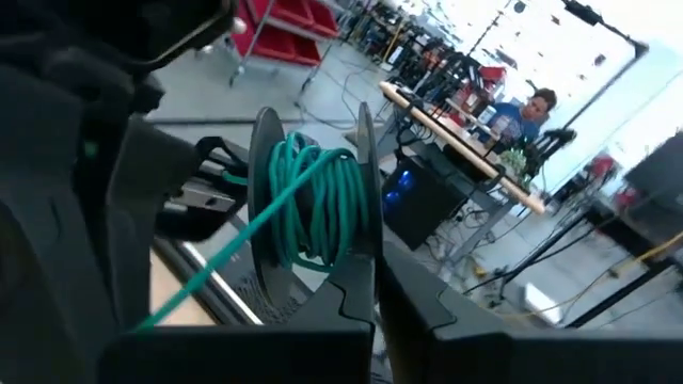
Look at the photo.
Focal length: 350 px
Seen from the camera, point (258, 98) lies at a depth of 288 centimetres.
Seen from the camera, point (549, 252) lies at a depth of 244 centimetres.
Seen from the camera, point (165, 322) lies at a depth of 32 centimetres.
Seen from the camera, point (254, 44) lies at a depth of 272 centimetres.
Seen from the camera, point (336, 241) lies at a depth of 12 centimetres.
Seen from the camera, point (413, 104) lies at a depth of 209 centimetres.
